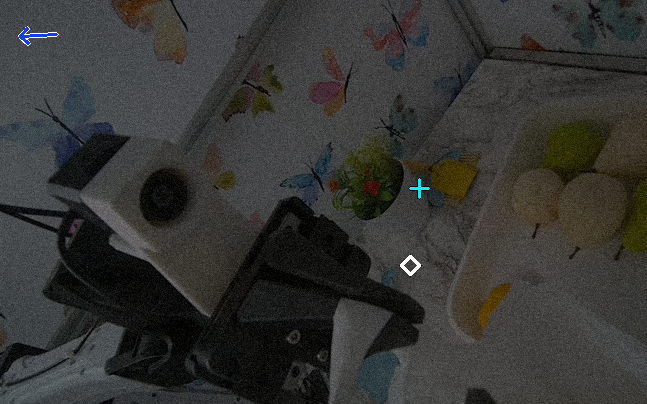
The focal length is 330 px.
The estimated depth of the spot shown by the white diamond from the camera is 60.0 centimetres.
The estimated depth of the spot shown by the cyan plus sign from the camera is 59.7 centimetres.
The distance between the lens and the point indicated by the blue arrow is 54.1 centimetres.
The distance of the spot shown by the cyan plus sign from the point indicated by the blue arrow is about 62.9 centimetres.
